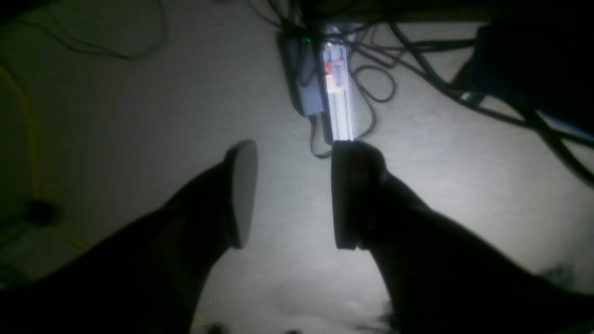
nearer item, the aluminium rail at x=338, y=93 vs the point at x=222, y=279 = aluminium rail at x=338, y=93
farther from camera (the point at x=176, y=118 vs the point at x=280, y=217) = point at x=280, y=217
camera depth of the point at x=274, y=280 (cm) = 102.7
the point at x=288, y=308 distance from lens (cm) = 113.1
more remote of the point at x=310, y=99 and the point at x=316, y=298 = point at x=316, y=298
